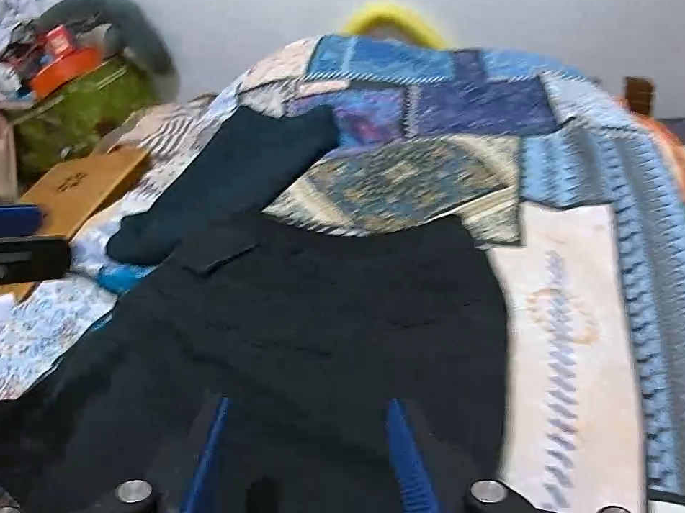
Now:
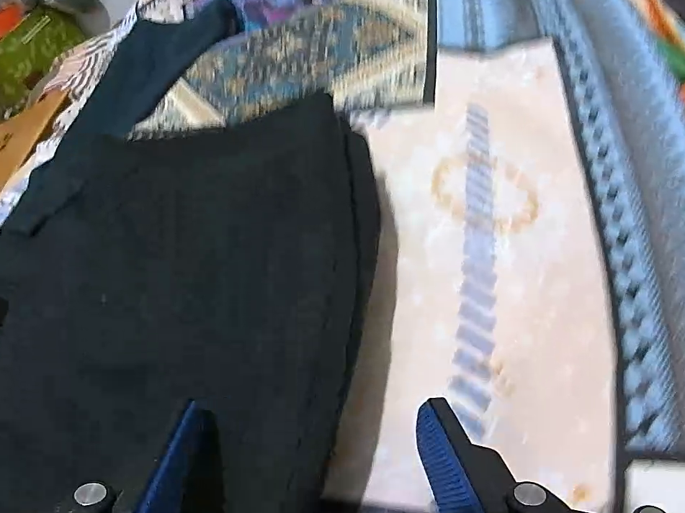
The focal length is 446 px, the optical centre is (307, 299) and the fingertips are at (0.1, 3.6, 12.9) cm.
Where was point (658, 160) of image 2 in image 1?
[678, 302]
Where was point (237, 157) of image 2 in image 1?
[387, 258]
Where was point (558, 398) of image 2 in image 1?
[606, 455]
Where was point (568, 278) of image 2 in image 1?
[613, 379]
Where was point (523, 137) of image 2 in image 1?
[586, 278]
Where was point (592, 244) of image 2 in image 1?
[629, 358]
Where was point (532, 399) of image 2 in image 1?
[592, 453]
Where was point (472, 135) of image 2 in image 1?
[552, 273]
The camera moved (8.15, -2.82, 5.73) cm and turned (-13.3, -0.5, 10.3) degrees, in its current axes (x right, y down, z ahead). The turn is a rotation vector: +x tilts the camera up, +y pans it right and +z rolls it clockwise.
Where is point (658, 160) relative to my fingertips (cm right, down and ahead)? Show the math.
Same point in image 1: (678, 302)
Lens distortion: too large to triangulate
Depth by eye: about 18.8 cm
Right of the camera: about 20.3 cm
Down from the camera: about -8.1 cm
Offset = (right, down, depth) - fingertips = (20.3, -8.1, 18.8) - (0.1, 3.6, 12.9) = (20.2, -11.7, 5.9) cm
Is that point where the fingertips would close? no
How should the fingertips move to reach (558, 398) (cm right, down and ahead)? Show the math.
Same point in image 1: (606, 455)
Lens distortion: too large to triangulate
Depth by eye: about 14.0 cm
Right of the camera: about 9.1 cm
Down from the camera: about 3.6 cm
Offset = (right, down, depth) - fingertips = (9.1, 3.6, 14.0) - (0.1, 3.6, 12.9) = (9.0, 0.0, 1.1) cm
Is that point where the fingertips would close? no
